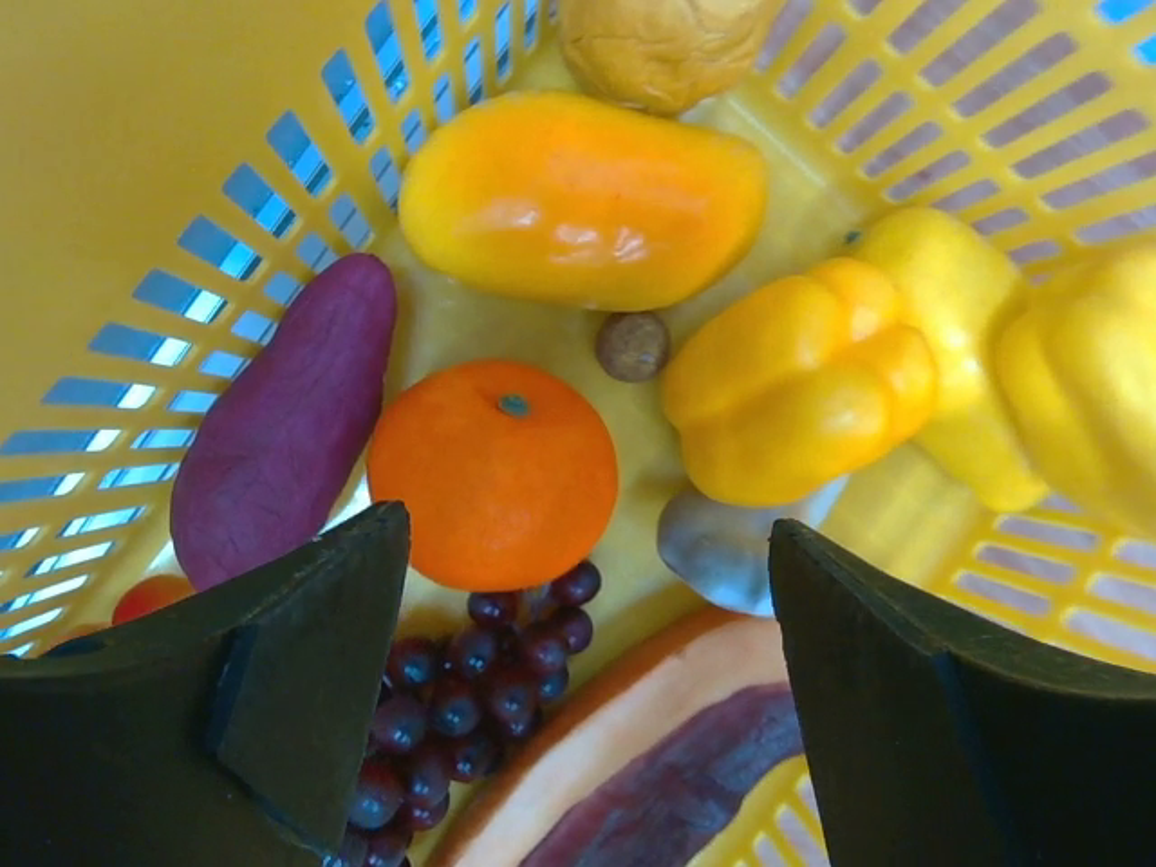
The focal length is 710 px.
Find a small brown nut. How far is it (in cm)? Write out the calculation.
Location: (633, 347)
Endpoints: (596, 347), (669, 347)
Apparent size = 669 - 596 = 73 px
Real size ≈ 2.5 cm
Depth = focal length * real size / apparent size = 710 * 2.5 / 73 = 24.3 cm
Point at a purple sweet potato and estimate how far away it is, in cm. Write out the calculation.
Location: (279, 443)
Endpoints: (226, 390), (357, 461)
Apparent size = sqrt((357 - 226)^2 + (461 - 390)^2) = 149 px
Real size ≈ 4.3 cm
Depth = focal length * real size / apparent size = 710 * 4.3 / 149 = 20.5 cm
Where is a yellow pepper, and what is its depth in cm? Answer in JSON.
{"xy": [804, 380], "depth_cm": 19.6}
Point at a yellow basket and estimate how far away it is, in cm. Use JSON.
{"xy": [206, 149], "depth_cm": 13.9}
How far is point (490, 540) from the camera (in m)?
0.195
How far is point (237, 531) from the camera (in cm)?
20.5
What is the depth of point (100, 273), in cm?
13.7
